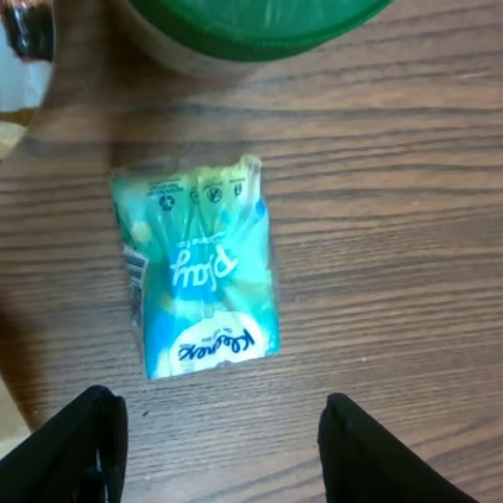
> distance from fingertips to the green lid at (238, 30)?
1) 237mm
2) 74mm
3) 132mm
2)
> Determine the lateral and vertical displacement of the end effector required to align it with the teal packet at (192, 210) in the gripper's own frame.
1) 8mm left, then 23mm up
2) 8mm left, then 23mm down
1)
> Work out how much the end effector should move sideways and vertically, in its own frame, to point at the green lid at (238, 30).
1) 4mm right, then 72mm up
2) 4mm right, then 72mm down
1)
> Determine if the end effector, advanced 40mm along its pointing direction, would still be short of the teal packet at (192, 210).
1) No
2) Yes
2)
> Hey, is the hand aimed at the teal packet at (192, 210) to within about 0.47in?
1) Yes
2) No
2)
